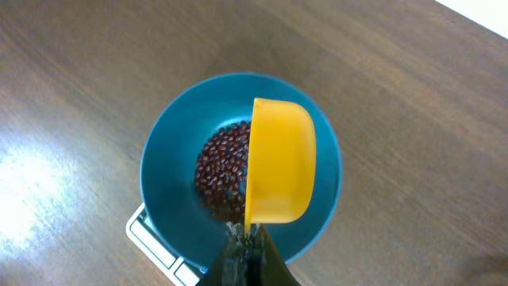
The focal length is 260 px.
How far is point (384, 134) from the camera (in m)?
0.311
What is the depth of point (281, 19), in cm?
36.0
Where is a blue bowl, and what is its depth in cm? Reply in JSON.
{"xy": [212, 106], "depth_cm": 26.0}
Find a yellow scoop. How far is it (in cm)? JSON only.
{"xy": [281, 167], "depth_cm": 9.3}
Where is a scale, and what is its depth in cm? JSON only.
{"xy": [182, 273], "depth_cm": 27.9}
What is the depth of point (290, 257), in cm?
19.3
